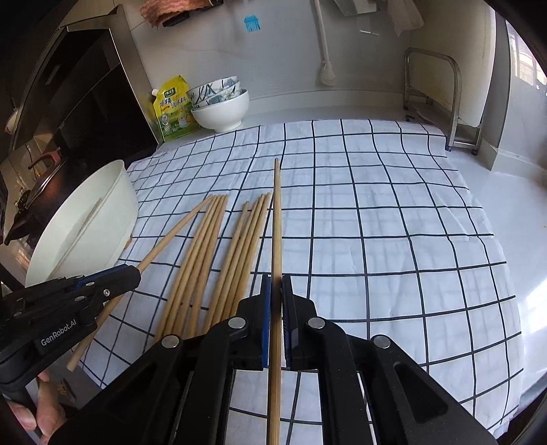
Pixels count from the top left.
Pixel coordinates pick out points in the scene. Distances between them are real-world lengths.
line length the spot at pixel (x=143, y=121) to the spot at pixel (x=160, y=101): 7.6 centimetres.
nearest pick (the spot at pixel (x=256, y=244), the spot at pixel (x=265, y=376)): The spot at pixel (x=265, y=376).
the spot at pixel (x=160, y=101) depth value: 44.6 centimetres.
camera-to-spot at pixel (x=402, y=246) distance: 16.6 centimetres.
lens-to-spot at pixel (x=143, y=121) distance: 43.4 centimetres.
